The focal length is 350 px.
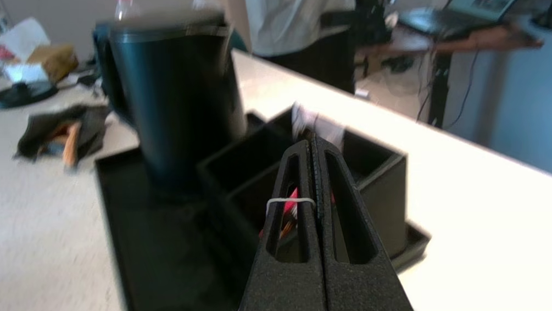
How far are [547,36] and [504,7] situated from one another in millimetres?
146

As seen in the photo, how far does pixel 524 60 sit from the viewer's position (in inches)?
48.79

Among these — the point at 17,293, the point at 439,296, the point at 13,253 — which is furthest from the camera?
the point at 13,253

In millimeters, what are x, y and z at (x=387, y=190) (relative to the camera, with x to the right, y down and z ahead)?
(78, 25, 245)

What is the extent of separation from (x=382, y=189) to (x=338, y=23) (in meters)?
0.98

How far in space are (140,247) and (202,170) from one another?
99mm

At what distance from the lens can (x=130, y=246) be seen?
345 mm

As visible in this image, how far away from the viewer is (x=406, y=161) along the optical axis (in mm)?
246

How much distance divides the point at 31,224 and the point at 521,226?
0.51 meters

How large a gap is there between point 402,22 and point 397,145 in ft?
3.00

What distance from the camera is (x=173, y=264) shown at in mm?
320

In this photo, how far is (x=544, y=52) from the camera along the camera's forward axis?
1176 mm

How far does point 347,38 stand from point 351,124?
72.1 centimetres

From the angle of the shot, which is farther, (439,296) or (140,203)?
(140,203)

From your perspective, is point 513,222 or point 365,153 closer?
point 365,153

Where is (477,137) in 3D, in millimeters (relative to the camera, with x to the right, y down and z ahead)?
(856, -76, 1484)

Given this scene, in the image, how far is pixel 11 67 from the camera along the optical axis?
0.85m

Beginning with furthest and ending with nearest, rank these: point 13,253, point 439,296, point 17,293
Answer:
point 13,253, point 17,293, point 439,296

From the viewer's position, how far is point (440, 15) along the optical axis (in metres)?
1.20

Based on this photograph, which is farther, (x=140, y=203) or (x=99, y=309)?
(x=140, y=203)

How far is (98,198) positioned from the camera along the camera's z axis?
0.44 metres

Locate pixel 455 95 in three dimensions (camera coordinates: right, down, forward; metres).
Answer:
(0.778, -0.258, 1.517)

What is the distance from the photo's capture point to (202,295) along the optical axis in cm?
28.4
